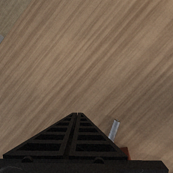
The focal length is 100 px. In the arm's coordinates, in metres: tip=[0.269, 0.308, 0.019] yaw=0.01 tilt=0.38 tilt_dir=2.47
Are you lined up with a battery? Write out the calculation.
Battery: at (113, 130)
Spot straight below the gripper: (89, 110)
Offset right in the image ≈ 0.042 m
Offset up in the image ≈ -0.023 m
Image right, in the arm's axes = (cos(yaw), sin(yaw)) = (cos(0.01), sin(0.01)) = (1.000, 0.010)
Image up, in the arm's axes = (-sin(yaw), cos(yaw)) = (-0.010, 1.000)
Move = offset right × image right + offset up × image up = 0.042 × (1.000, 0.010) + (-0.023) × (-0.010, 1.000) = (0.042, -0.023) m
New position = tip + move = (0.269, 0.308) + (0.042, -0.023) = (0.311, 0.285) m
Length of the move = √(0.042² + (-0.023)²) = 0.048 m
Lined up (within 0.02 m)? 0.048 ≥ 0.02, so no
